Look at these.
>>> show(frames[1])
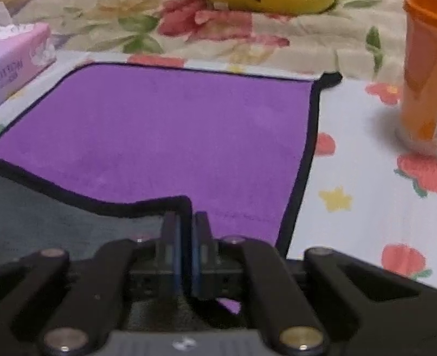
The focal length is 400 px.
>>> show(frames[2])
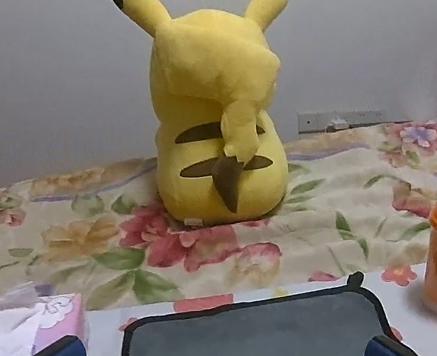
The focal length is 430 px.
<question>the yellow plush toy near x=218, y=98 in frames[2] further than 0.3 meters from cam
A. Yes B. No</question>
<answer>A</answer>
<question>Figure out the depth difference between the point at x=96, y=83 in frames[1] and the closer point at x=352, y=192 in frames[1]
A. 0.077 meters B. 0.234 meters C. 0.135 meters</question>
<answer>C</answer>
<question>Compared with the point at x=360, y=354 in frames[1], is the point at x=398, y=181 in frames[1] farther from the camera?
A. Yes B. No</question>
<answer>A</answer>
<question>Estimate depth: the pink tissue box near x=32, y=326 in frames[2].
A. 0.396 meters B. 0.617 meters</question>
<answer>A</answer>
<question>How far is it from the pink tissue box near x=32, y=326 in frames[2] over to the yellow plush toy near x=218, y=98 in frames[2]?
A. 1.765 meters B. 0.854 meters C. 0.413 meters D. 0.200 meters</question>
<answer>C</answer>
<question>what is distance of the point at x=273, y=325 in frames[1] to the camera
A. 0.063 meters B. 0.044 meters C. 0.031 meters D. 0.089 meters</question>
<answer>A</answer>
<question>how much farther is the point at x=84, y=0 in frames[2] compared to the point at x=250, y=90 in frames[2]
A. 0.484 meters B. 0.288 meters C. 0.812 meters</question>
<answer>C</answer>
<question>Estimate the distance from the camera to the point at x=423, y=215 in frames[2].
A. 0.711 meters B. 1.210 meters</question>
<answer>A</answer>
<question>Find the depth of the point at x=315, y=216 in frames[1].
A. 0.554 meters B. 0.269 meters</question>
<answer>B</answer>
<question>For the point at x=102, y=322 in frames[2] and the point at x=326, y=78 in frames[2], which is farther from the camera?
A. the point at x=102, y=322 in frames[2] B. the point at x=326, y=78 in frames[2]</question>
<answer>B</answer>
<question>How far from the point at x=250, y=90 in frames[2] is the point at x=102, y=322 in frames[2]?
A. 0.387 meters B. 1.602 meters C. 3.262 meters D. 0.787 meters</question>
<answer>A</answer>
